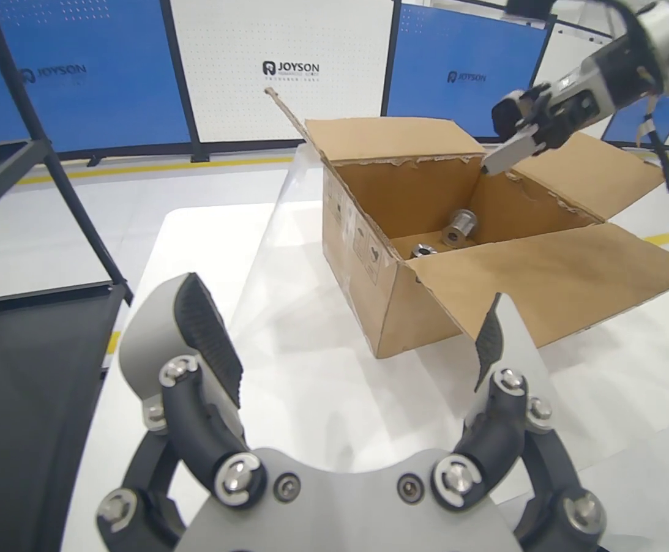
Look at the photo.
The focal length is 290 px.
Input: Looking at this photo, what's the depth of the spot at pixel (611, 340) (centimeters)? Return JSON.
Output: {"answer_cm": 40.2}
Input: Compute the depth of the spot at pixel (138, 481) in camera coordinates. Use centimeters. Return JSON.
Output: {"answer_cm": 7.1}
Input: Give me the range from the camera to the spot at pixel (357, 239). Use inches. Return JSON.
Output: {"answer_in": 13.6}
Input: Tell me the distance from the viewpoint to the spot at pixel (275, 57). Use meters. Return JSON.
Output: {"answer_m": 2.041}
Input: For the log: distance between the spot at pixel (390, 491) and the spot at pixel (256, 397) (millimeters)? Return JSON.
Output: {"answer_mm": 302}
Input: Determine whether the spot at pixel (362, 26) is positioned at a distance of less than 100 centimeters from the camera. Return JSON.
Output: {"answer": false}
